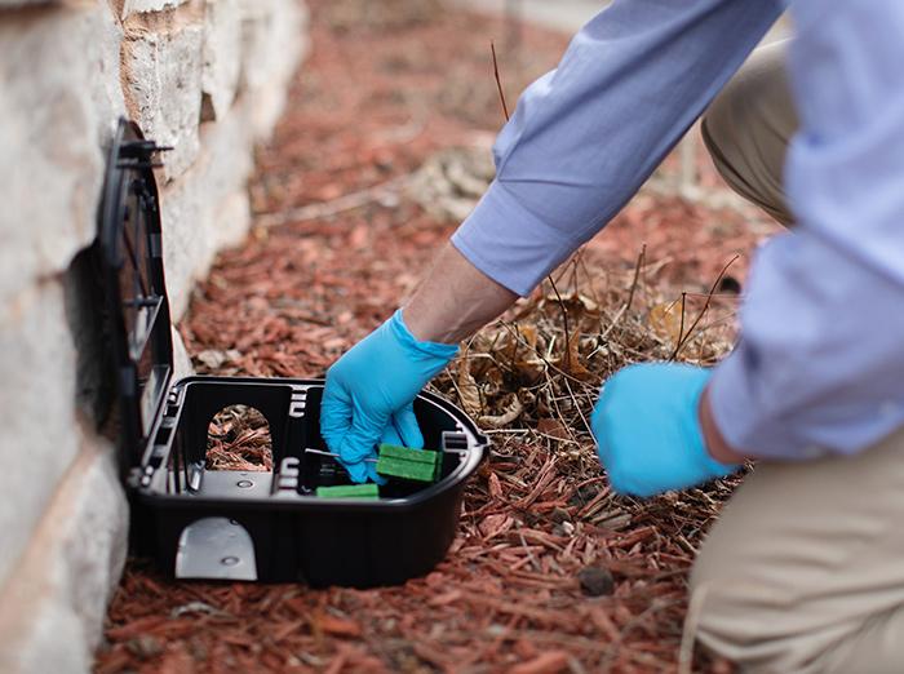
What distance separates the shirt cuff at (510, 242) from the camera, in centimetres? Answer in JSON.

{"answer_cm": 137.1}

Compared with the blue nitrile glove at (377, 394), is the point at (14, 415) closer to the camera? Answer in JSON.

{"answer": true}

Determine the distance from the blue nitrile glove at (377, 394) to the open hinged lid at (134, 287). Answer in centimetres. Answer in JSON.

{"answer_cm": 22.8}

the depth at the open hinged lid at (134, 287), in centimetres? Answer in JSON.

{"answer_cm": 128.0}

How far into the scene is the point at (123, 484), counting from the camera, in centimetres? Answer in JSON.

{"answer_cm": 127.0}

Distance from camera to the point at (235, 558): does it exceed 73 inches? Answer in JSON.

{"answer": false}

